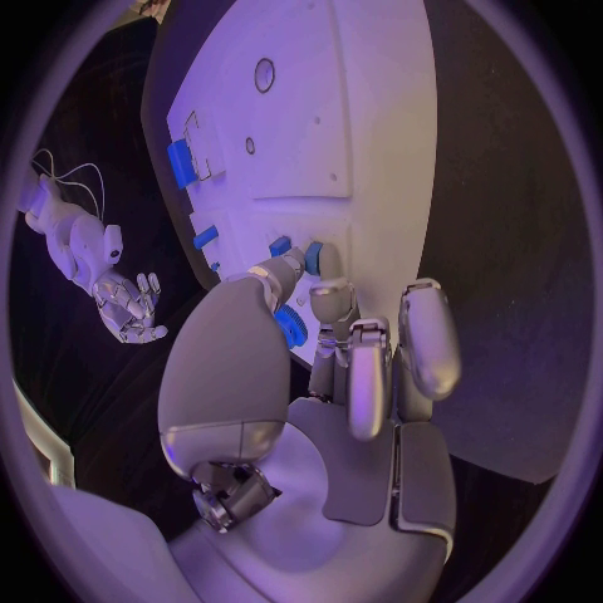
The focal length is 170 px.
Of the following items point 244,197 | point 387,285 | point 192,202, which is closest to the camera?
point 387,285

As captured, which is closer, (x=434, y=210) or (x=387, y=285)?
(x=434, y=210)

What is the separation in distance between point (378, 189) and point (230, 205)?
0.177 metres

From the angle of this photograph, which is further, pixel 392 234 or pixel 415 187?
pixel 392 234

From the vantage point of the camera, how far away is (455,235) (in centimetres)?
7.5

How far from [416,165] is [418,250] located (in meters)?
0.042

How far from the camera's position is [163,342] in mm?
769

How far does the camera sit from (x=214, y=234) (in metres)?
0.222

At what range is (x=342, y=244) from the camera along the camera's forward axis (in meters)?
0.124

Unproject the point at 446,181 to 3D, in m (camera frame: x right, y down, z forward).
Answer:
(0.076, -0.051, 0.065)

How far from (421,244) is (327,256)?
0.066 m

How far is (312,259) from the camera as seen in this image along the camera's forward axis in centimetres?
13.2

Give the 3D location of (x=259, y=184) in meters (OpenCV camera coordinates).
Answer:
(-0.041, -0.085, 0.139)

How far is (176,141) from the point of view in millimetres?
168

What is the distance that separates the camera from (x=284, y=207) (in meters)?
0.145

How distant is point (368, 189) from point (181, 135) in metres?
0.281

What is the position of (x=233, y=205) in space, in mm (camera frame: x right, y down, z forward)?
(-88, -95, 190)

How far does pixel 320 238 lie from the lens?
5.20 inches

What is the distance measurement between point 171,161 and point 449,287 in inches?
13.46

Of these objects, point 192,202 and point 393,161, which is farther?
point 192,202

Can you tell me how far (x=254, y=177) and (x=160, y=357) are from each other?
38.59 inches

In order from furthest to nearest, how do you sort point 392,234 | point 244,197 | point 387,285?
point 244,197, point 387,285, point 392,234

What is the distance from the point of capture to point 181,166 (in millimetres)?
179
